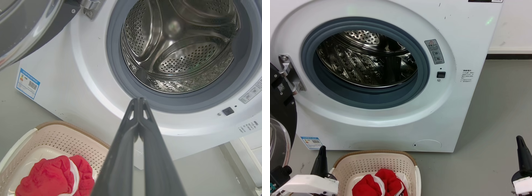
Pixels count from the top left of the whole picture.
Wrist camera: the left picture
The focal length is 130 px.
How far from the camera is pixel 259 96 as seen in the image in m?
0.297

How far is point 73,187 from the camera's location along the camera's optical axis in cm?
37.7

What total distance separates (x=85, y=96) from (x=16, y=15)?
27.9cm

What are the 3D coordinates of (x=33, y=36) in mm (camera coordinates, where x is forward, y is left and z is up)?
(138, 98, 62)

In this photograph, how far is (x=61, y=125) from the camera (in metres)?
0.405

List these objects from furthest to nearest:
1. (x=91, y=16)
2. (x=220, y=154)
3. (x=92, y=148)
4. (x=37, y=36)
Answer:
(x=220, y=154) > (x=92, y=148) > (x=91, y=16) > (x=37, y=36)

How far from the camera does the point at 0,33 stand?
160 mm

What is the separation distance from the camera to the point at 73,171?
15.94 inches

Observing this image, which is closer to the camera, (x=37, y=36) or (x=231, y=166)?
(x=37, y=36)

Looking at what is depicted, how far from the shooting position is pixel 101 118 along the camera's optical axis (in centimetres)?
46.4

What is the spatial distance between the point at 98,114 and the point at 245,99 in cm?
42.0

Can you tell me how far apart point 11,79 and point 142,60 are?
1.862 ft

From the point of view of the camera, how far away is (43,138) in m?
0.430

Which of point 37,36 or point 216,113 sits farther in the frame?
point 216,113

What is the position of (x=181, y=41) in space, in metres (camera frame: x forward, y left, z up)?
(0.619, -0.245, 0.275)

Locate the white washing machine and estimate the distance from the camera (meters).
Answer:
(77, 90), 0.411 meters

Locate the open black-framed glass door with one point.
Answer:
[8,35]

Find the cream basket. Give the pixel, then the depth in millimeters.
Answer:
(57, 139), 451 millimeters

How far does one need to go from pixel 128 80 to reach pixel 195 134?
26.3 centimetres

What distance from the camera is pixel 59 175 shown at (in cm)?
37.1
